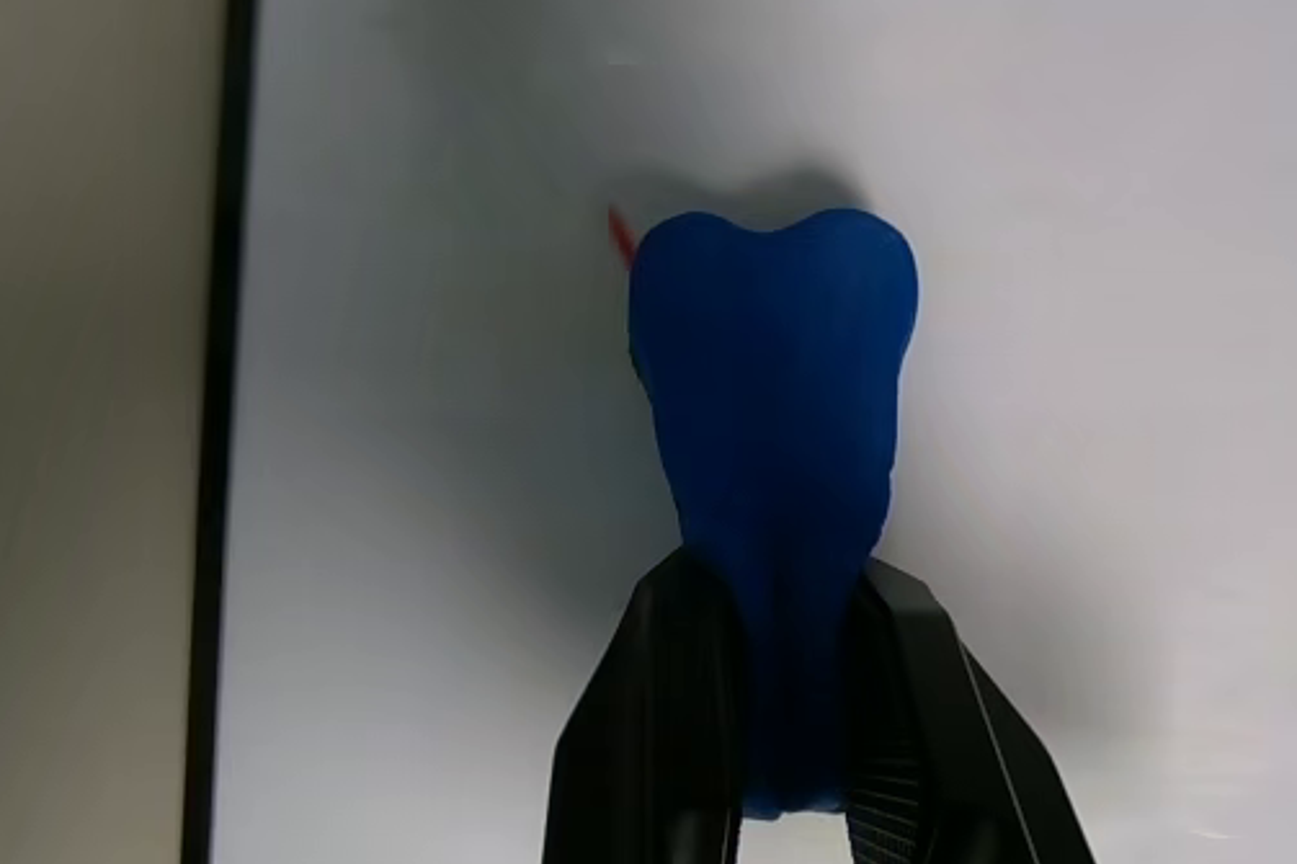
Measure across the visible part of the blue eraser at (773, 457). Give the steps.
Real size ≈ 7.0 cm
Endpoints: (773, 233), (773, 816)
Size in the image = 816 - 233 = 583 px
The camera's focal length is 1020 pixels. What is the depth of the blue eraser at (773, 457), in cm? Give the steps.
Depth = focal length * real size / size in the image = 1020 * 7.0 / 583 = 12.2 cm
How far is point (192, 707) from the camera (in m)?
0.144
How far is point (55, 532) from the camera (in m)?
0.133
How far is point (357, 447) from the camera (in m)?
0.141
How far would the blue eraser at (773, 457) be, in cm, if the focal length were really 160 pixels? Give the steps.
Depth = focal length * real size / size in the image = 160 * 7.0 / 583 = 1.9 cm
